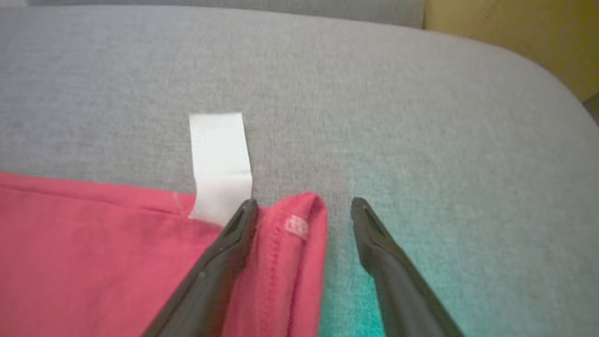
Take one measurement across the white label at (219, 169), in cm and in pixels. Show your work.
True size ≈ 2.7 cm
Endpoints: (193, 170), (251, 169)
Size in pixels = √((251 - 193)² + (170 - 169)²) = 58 px
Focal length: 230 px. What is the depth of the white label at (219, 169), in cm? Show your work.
Depth = focal length · true size / size in pixels = 230 · 2.7 / 58 = 10.7 cm
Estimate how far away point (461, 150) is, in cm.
13.4
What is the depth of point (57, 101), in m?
0.116
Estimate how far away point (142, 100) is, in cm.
12.2
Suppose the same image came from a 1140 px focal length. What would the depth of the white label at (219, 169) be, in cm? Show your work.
Depth = focal length · true size / size in pixels = 1140 · 2.7 / 58 = 53.1 cm
